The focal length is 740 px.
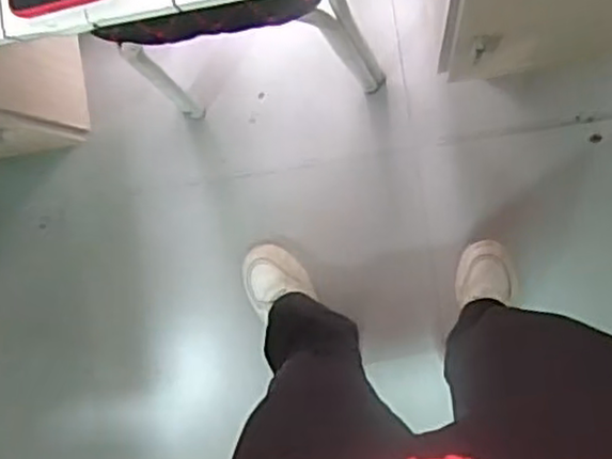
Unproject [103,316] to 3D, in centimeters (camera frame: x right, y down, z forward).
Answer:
(-36.4, 15.6, 133.5)

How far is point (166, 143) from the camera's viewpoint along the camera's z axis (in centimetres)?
122.0

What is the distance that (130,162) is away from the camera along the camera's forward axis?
1.243 m

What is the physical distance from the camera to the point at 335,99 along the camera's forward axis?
1162 millimetres

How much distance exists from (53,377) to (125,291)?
21.0 centimetres

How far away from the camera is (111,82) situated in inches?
46.57

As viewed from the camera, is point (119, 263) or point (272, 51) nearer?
point (272, 51)

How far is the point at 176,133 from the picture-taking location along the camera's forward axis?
1212 mm

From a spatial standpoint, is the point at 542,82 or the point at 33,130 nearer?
the point at 33,130

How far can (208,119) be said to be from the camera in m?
1.206

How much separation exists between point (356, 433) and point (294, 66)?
0.570 m

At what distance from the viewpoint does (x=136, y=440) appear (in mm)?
1355

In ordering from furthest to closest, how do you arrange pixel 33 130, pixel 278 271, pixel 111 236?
pixel 111 236
pixel 278 271
pixel 33 130

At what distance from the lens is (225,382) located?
1306mm

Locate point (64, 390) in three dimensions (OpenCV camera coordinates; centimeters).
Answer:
(-43.9, 29.3, 135.5)

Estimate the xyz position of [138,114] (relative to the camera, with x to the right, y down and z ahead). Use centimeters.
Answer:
(-27.1, -18.6, 120.4)

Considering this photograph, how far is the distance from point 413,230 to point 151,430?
0.613 m

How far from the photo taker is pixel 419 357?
113.5cm

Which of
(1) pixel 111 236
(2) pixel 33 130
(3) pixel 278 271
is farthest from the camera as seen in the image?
(1) pixel 111 236

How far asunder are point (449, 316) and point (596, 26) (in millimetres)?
492

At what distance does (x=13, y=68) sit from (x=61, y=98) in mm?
139

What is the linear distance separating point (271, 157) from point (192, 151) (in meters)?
0.131
